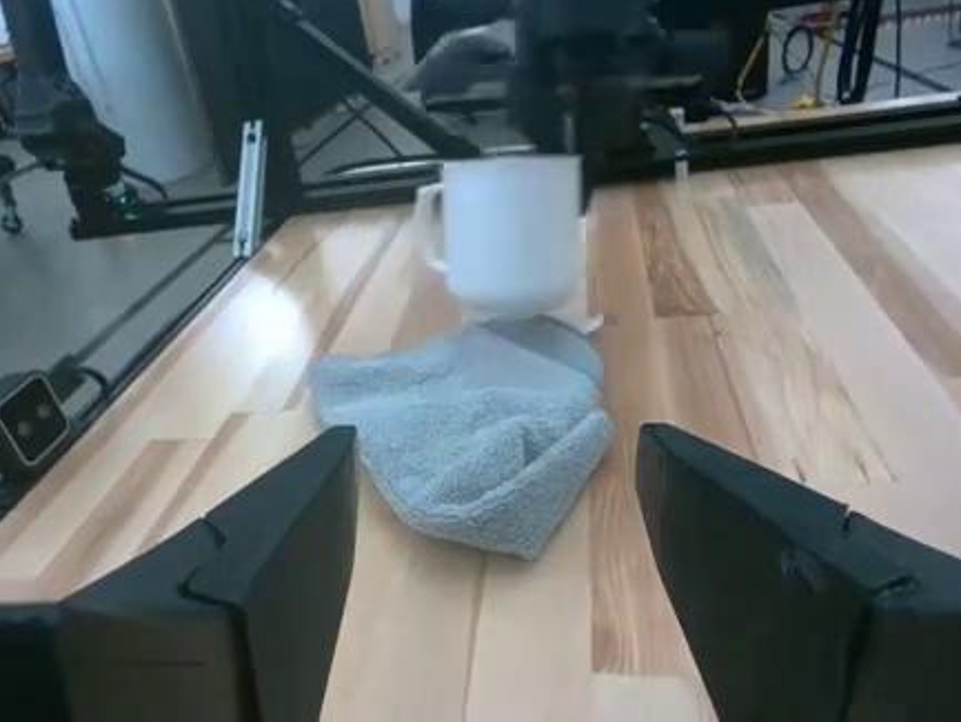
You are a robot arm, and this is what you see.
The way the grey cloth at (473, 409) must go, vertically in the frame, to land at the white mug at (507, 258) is up.
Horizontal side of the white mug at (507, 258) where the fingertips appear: left
